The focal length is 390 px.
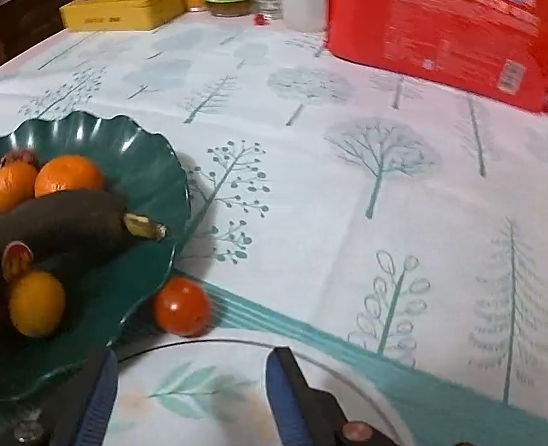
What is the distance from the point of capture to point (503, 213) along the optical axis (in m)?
0.263

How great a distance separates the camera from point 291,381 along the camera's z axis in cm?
10.0

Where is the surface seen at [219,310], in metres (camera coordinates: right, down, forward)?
(-0.028, 0.046, 0.200)

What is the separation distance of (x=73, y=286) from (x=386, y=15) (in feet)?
1.237

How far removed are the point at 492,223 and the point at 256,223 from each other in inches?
6.83

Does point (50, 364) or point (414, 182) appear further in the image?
point (414, 182)

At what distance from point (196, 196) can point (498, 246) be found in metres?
0.213

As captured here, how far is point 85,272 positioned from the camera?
20.6 centimetres

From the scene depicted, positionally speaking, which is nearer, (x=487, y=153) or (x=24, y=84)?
(x=487, y=153)

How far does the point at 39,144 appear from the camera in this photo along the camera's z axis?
273 millimetres

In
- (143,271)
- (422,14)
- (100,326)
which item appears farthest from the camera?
(422,14)

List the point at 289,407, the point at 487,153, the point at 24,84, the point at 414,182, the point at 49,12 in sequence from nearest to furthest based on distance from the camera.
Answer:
the point at 289,407 < the point at 414,182 < the point at 487,153 < the point at 24,84 < the point at 49,12

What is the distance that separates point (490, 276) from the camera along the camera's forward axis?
224 mm

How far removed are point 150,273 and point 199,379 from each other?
0.193ft

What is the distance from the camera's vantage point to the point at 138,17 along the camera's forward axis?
484 millimetres

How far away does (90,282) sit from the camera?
201 millimetres

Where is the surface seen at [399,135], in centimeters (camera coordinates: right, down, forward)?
(10.9, -7.4, 31.9)

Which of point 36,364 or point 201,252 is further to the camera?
point 201,252

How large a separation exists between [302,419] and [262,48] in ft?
1.429

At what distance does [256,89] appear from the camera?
1.183 ft

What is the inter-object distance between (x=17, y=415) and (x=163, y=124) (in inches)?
9.92

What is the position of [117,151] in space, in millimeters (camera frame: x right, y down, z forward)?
(-113, -55, 267)

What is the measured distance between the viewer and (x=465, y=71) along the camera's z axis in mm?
375
